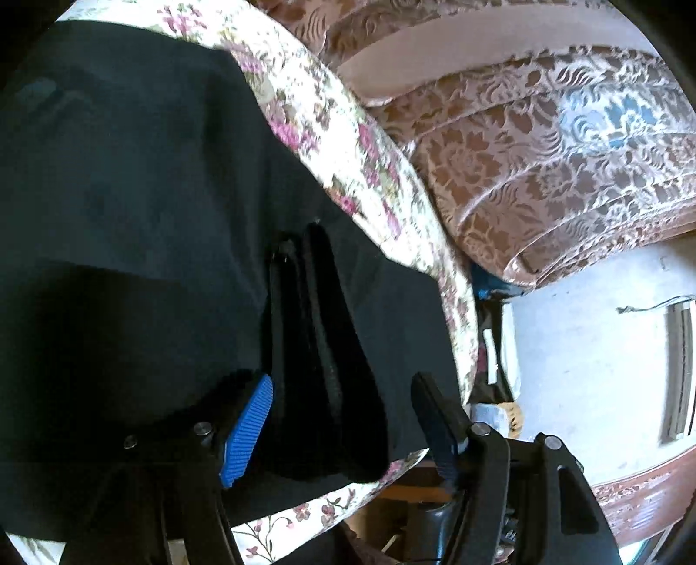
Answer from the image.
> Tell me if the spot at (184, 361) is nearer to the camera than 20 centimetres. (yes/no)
yes
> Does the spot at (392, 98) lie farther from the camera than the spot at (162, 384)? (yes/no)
yes
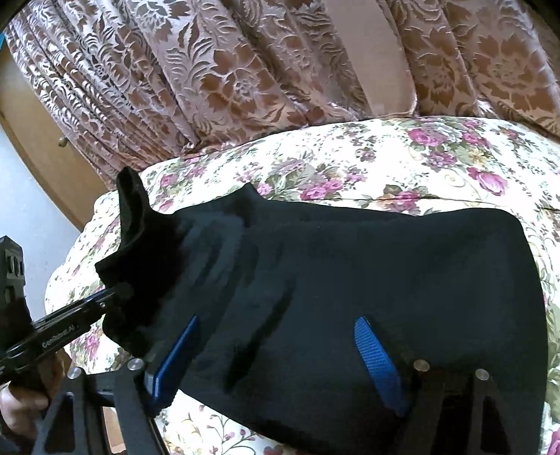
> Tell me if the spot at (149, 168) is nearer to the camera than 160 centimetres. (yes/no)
yes
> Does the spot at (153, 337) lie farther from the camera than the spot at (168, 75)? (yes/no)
no
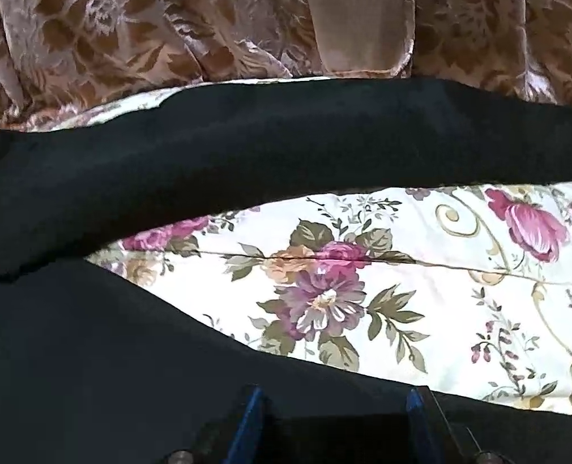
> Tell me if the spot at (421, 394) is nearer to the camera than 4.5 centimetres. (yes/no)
no
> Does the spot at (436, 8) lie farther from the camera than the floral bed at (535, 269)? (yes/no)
yes
